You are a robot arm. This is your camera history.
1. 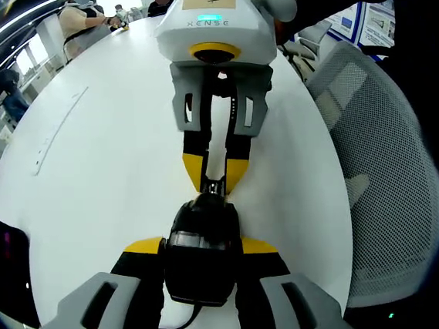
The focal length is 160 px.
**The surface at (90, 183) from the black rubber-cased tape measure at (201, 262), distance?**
213 millimetres.

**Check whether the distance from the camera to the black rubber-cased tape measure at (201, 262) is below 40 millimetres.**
No.

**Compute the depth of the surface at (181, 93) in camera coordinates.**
134 millimetres.

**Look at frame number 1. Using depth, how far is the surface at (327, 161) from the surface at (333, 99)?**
159 millimetres.

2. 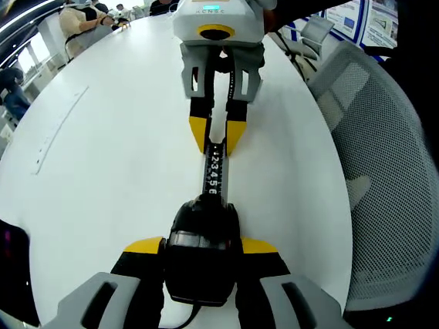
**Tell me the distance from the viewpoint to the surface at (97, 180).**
190 millimetres.

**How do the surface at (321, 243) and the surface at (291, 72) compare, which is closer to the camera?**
The surface at (321, 243).

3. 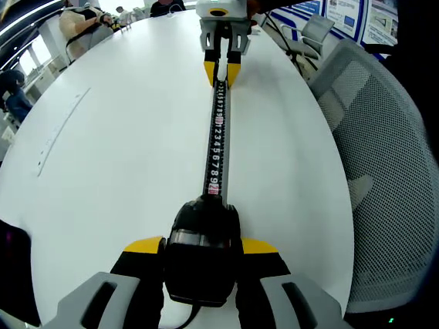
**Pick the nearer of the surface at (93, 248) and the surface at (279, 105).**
The surface at (93, 248).

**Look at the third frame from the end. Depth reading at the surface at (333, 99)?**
263 millimetres.

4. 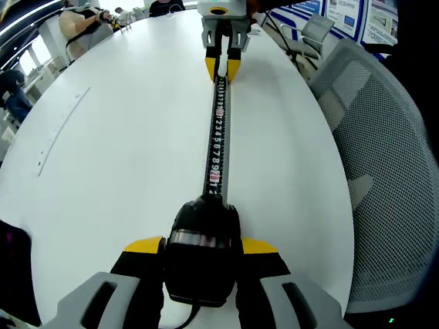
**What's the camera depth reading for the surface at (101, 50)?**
568 millimetres.

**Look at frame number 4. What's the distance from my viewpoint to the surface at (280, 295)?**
48 millimetres.

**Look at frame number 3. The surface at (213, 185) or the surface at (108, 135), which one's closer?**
The surface at (213, 185).

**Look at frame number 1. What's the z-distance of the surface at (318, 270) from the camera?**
144 millimetres.

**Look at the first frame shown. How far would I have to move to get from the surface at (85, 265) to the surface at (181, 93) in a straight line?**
239 millimetres.

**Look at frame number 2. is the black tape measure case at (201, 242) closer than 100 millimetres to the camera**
Yes.

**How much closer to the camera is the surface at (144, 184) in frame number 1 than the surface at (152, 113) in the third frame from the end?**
59 millimetres.

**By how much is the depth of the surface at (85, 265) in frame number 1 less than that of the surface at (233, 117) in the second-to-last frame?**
120 millimetres.

